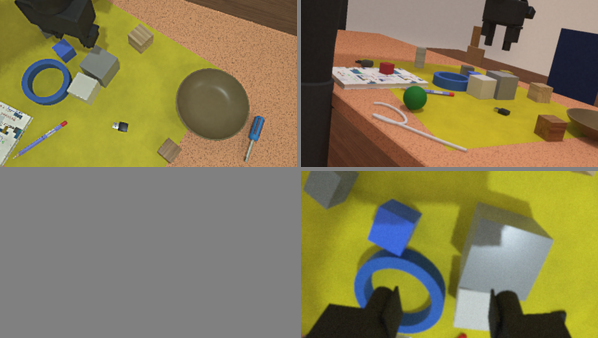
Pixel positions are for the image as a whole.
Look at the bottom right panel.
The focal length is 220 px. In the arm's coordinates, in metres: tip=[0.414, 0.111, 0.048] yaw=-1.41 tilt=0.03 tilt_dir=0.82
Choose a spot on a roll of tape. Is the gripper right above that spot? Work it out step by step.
Roll of tape: at (414, 268)
Where the gripper would land: (457, 229)
Gap right in the image ~ -0.038 m
Gap up in the image ~ -0.031 m
Image right, in the arm's axes = (cos(yaw), sin(yaw)) = (cos(-1.41), sin(-1.41)) = (0.160, -0.987)
Image up, in the arm's axes = (-sin(yaw), cos(yaw)) = (0.987, 0.160)
Move = gap right * image right + gap up * image up = -0.038 * (0.160, -0.987) + (-0.031) * (0.987, 0.160) = (-0.037, 0.033) m
Target = tip + move = (0.414, 0.111) + (-0.037, 0.033) = (0.377, 0.144) m
Length of the move = sqrt((-0.037)**2 + 0.033**2) = 0.050 m
Lined up (within 0.02 m)? 0.050 >= 0.02, so no
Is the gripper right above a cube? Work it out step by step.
Cube: at (503, 252)
Where the gripper would land: (457, 229)
Gap right in the image ~ 0.036 m
Gap up in the image ~ 0.003 m
Image right, in the arm's axes = (cos(yaw), sin(yaw)) = (cos(-1.41), sin(-1.41)) = (0.160, -0.987)
Image up, in the arm's axes = (-sin(yaw), cos(yaw)) = (0.987, 0.160)
Move = gap right * image right + gap up * image up = 0.036 * (0.160, -0.987) + 0.003 * (0.987, 0.160) = (0.009, -0.035) m
Target = tip + move = (0.414, 0.111) + (0.009, -0.035) = (0.423, 0.076) m
Length of the move = sqrt(0.009**2 + (-0.035)**2) = 0.036 m
Lined up (within 0.02 m)? 0.036 >= 0.02, so no
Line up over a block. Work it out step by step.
Block: at (393, 226)
Where the gripper would land: (457, 229)
Gap right in the image ~ -0.052 m
Gap up in the image ~ 0.012 m
Image right, in the arm's axes = (cos(yaw), sin(yaw)) = (cos(-1.41), sin(-1.41)) = (0.160, -0.987)
Image up, in the arm's axes = (-sin(yaw), cos(yaw)) = (0.987, 0.160)
Move = gap right * image right + gap up * image up = -0.052 * (0.160, -0.987) + 0.012 * (0.987, 0.160) = (0.004, 0.053) m
Target = tip + move = (0.414, 0.111) + (0.004, 0.053) = (0.418, 0.164) m
Length of the move = sqrt(0.004**2 + 0.053**2) = 0.053 m
Lined up before the move (within 0.02 m)? 0.053 >= 0.02, so no
